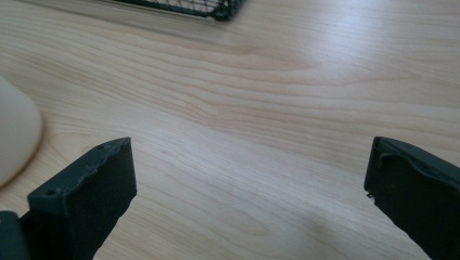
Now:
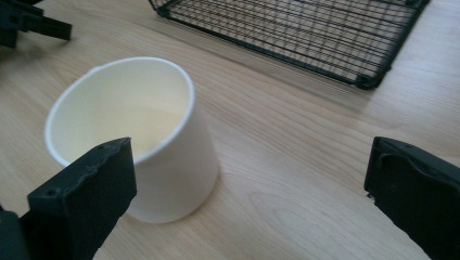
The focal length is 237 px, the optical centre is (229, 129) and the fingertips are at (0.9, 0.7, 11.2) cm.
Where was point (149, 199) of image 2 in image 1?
out of view
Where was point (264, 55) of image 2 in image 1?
[120, 4]
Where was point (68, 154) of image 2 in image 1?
out of view
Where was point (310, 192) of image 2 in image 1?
[152, 133]
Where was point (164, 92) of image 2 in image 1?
out of view
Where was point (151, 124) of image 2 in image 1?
out of view
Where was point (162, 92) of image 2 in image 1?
out of view
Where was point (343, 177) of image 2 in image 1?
[189, 110]
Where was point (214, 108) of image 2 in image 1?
[53, 67]
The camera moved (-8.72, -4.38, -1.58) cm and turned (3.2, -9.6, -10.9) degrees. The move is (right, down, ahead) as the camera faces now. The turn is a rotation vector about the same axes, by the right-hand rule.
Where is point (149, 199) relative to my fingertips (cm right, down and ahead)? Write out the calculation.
Match in image 1: out of view, so can't triangulate
Depth ≈ 14.2 cm
Right of the camera = (x - centre x) × depth / focal length = (149 - 229) × 14.2 / 237 = -4.8 cm
Down from the camera = (y - centre y) × depth / focal length = (199 - 129) × 14.2 / 237 = 4.2 cm
From the fingertips = (right, down, depth) - fingertips = (-4.8, 4.2, 14.2) - (0.9, 0.7, 11.2) = (-5.7, 3.5, 3.0) cm
Between the fingers? no
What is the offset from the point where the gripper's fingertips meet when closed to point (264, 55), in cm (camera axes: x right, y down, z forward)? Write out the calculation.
Match in image 1: (120, 4)
Lens distortion: small
Without the rotation = (120, 4) rotated by (-3.2, 9.6, 10.9) degrees = (189, 13)
Disparity in x = 189 - 264 = -75 px
Pixels from centre = 189 - 229 = -40 px
Depth = (focal length × move right - pixels from centre × move ahead) / disparity = (237 × (-8.72) - (-40) × (-1.58)) / (-75) = (-2066.64 - 63.2) / (-75) = -2129.84 / (-75) = 28.4 cm
Right of the camera = (x - centre x) × depth / focal length = (264 - 229) × 28.4 / 237 = 4.2 cm
Down from the camera = (y - centre y) × depth / focal length = (55 - 129) × 28.4 / 237 = -8.9 cm
From the fingertips = (right, down, depth) - fingertips = (4.2, -8.9, 28.4) - (0.9, 0.7, 11.2) = (3.3, -9.6, 17.2) cm
Between the fingers? no
